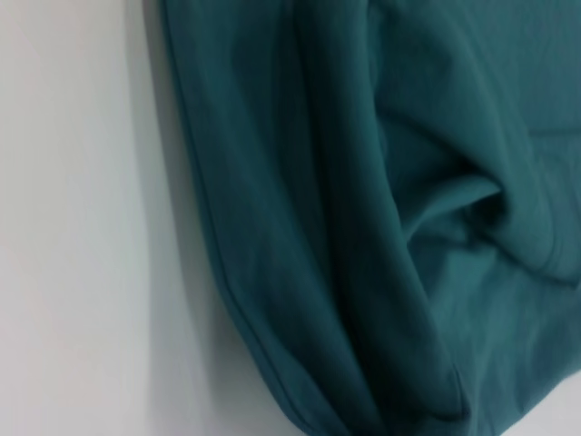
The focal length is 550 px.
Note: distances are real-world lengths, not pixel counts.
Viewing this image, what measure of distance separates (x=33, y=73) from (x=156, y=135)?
42 mm

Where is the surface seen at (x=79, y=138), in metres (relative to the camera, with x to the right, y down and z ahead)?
(-0.063, -0.026, 0.172)

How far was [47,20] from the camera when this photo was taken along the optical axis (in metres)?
0.170

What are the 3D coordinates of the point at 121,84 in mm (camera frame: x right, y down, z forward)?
(-54, -45, 184)

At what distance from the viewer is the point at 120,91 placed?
18.3 centimetres

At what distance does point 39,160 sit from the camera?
16.3cm

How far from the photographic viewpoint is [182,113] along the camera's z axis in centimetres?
20.0

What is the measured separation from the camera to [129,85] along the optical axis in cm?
18.6

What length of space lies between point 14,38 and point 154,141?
0.051 meters

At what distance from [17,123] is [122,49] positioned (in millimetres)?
45

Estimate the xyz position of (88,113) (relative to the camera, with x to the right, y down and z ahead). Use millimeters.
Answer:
(-62, -34, 175)

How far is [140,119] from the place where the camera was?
0.614 feet

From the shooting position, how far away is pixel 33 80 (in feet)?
0.539

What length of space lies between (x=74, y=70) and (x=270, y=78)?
3.07 inches

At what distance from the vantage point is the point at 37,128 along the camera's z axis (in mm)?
164

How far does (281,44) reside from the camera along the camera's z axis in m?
0.225

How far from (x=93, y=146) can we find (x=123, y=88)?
0.024m

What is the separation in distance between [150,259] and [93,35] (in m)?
0.074
